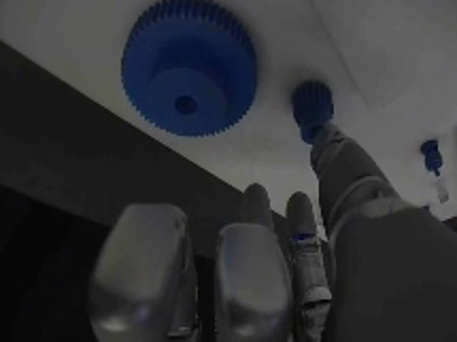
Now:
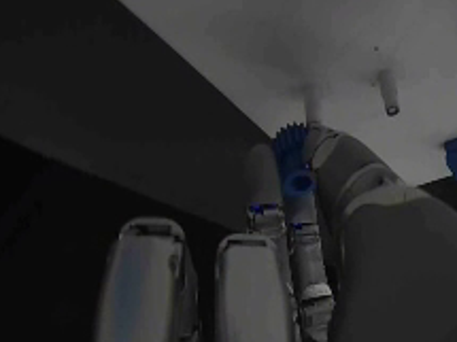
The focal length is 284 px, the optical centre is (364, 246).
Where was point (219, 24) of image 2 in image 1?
[265, 182]
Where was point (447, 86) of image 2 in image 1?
[403, 185]
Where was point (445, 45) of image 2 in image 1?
[395, 169]
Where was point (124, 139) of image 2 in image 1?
[201, 231]
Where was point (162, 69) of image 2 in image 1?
[230, 200]
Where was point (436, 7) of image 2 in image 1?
[384, 156]
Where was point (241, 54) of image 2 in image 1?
[276, 192]
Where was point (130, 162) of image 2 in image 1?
[202, 242]
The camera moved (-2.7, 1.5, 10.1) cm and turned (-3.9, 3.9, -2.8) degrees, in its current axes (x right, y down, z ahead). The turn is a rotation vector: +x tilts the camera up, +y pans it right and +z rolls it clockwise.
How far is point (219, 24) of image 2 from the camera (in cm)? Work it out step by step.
In image 1: (265, 182)
Lens distortion: too large to triangulate
Estimated depth: about 9.0 cm
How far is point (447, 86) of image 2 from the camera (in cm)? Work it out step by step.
In image 1: (403, 185)
Lens distortion: too large to triangulate
Estimated depth: about 15.2 cm
